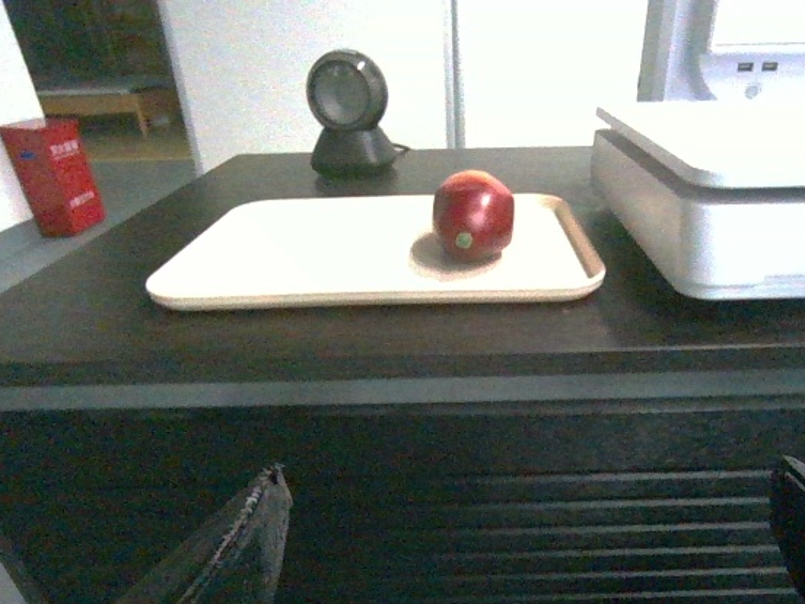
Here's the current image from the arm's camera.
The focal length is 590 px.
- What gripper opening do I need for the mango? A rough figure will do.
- about 6 cm
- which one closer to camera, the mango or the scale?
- the scale
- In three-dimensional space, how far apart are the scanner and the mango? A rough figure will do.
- about 37 cm
